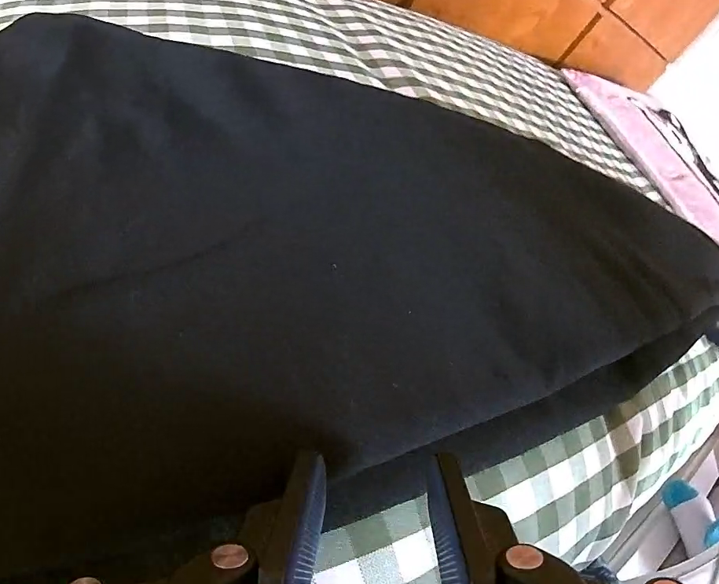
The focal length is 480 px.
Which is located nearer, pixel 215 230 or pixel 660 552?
pixel 215 230

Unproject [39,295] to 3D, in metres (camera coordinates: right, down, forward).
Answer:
(-0.092, -0.001, 0.117)

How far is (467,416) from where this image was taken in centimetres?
15.3

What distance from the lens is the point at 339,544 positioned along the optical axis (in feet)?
0.454

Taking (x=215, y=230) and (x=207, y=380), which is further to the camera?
(x=215, y=230)

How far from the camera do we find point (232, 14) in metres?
0.329

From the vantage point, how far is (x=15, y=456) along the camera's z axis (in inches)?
3.55

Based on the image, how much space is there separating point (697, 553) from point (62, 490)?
2.126 ft

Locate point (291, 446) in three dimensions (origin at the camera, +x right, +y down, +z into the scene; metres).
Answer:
(-0.019, 0.042, 0.126)

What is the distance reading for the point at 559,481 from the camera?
195mm

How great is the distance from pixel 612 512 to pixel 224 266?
226mm

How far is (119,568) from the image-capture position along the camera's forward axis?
0.291ft

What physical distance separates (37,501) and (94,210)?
0.091m

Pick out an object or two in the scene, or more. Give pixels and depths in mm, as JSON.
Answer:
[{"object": "pink pillow", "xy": [670, 156], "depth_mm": 601}, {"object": "dark navy pants", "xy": [246, 274], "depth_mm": 152}, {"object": "blue cap", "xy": [679, 493], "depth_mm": 515}]

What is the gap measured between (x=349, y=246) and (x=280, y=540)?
111 mm

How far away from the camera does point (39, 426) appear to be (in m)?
0.097

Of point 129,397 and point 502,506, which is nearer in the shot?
point 129,397

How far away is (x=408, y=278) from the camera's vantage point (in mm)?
174
